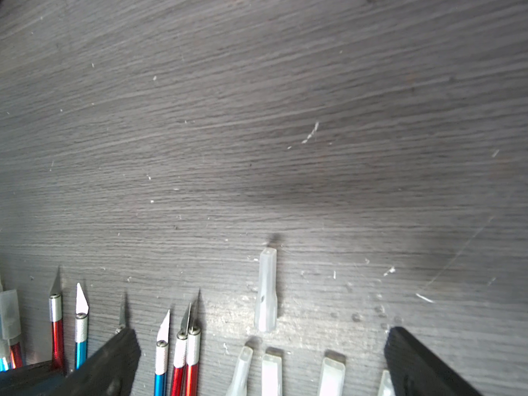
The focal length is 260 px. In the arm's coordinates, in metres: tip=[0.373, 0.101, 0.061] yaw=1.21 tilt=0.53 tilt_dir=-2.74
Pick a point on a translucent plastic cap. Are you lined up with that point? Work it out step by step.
Translucent plastic cap: at (265, 310)
Spot straight below the gripper: (303, 285)
Error right in the image: about -0.018 m
Error up in the image: about -0.012 m
Image right, in the arm's axes = (cos(yaw), sin(yaw)) = (cos(1.21), sin(1.21)) = (0.353, 0.936)
Image up, in the arm's axes = (-sin(yaw), cos(yaw)) = (-0.936, 0.353)
Move = error right * image right + error up * image up = -0.018 * (0.353, 0.936) + (-0.012) * (-0.936, 0.353) = (0.005, -0.021) m
Target = tip + move = (0.373, 0.101) + (0.005, -0.021) = (0.378, 0.080) m
Distance to move = sqrt(0.005^2 + (-0.021)^2) = 0.022 m
Lined up (within 0.02 m)? 0.022 >= 0.02, so no
